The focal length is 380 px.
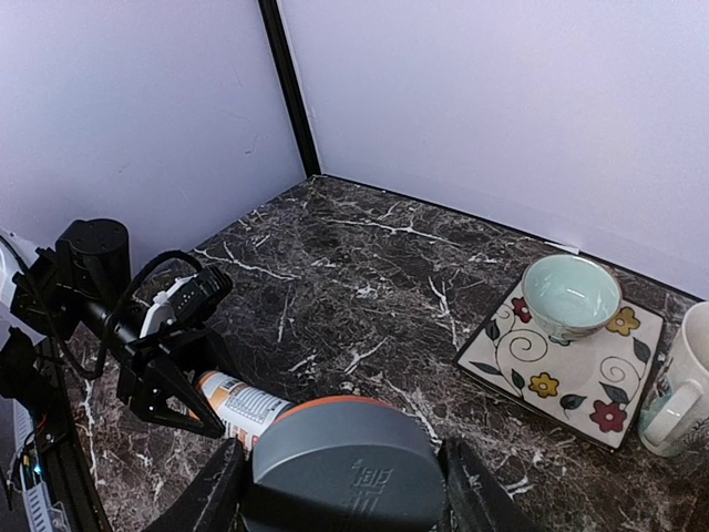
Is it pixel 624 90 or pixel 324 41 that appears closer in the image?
pixel 624 90

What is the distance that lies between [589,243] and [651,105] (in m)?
0.239

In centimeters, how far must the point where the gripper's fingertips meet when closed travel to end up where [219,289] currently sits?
22.3

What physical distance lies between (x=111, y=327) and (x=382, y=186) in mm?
631

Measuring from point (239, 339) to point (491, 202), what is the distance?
468 mm

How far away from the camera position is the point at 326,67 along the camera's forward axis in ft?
2.375

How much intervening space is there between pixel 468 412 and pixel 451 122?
1.507 feet

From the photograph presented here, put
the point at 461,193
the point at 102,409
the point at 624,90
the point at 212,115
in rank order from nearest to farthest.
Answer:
the point at 624,90 → the point at 102,409 → the point at 461,193 → the point at 212,115

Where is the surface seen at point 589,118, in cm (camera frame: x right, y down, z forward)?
(33.2, -20.1, 41.2)

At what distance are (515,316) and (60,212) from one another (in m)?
0.775

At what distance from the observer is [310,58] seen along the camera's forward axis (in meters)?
0.739

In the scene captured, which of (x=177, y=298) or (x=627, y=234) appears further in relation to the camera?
(x=627, y=234)

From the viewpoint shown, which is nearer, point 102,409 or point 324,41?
point 102,409

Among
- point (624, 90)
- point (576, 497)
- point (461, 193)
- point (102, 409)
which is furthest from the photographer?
point (461, 193)

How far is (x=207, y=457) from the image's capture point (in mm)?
374

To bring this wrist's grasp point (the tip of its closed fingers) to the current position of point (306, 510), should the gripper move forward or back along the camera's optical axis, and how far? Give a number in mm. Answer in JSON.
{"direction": "back", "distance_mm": 19}

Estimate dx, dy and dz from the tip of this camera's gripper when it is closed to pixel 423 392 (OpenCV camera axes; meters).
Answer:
(0.087, 0.086, 0.301)

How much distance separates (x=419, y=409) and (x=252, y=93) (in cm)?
73.5

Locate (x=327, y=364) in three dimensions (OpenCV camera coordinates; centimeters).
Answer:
(-2.0, 11.8, 45.3)

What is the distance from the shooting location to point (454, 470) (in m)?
0.079

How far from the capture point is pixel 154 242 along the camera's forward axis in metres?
0.736

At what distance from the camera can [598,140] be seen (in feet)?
1.372

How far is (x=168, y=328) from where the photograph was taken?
12.33 inches

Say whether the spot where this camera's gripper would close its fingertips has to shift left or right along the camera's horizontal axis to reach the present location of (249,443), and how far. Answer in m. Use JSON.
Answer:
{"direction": "left", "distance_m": 0.074}

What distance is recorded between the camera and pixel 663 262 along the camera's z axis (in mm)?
422

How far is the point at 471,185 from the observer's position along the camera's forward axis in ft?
2.073

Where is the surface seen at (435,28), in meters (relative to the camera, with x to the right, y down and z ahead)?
(0.144, -0.374, 0.503)
